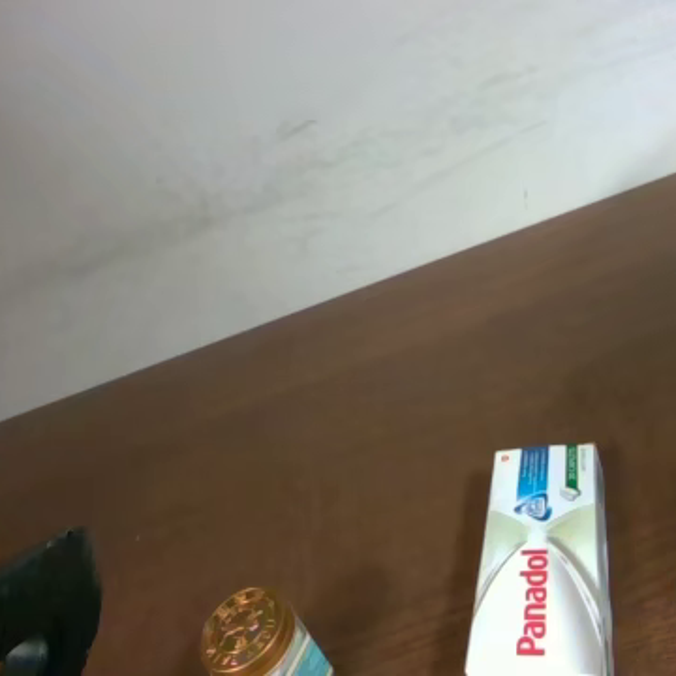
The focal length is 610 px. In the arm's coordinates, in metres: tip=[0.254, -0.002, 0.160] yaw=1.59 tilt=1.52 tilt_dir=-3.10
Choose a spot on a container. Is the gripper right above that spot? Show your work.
Container: pixel (256, 641)
Spot straight below the gripper: below the image
Offset right in the image ≈ -0.094 m
Offset up in the image ≈ 0.077 m
Image right, in the arm's axes = (cos(yaw), sin(yaw)) = (cos(1.59), sin(1.59)) = (-0.019, 1.000)
Image up, in the arm's axes = (-sin(yaw), cos(yaw)) = (-1.000, -0.019)
Move = offset right · image right + offset up · image up = -0.094 · (-0.019, 1.000) + 0.077 · (-1.000, -0.019) = (-0.075, -0.095) m
Target = tip + move = (0.254, -0.002) + (-0.075, -0.095) = (0.179, -0.097) m
Distance to move = √((-0.075)² + (-0.095)²) = 0.121 m
Lined up (within 0.02 m)? 0.121 ≥ 0.02, so no
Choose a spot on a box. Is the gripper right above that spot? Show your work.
Box: pixel (539, 618)
Spot straight below the gripper: below the image
Offset right in the image ≈ 0.010 m
Offset up in the image ≈ 0.085 m
Image right, in the arm's axes = (cos(yaw), sin(yaw)) = (cos(1.59), sin(1.59)) = (-0.019, 1.000)
Image up, in the arm's axes = (-sin(yaw), cos(yaw)) = (-1.000, -0.019)
Move = offset right · image right + offset up · image up = 0.010 · (-0.019, 1.000) + 0.085 · (-1.000, -0.019) = (-0.085, 0.008) m
Target = tip + move = (0.254, -0.002) + (-0.085, 0.008) = (0.169, 0.006) m
Distance to move = √((-0.085)² + 0.008²) = 0.085 m
Lined up (within 0.02 m)? 0.085 ≥ 0.02, so no
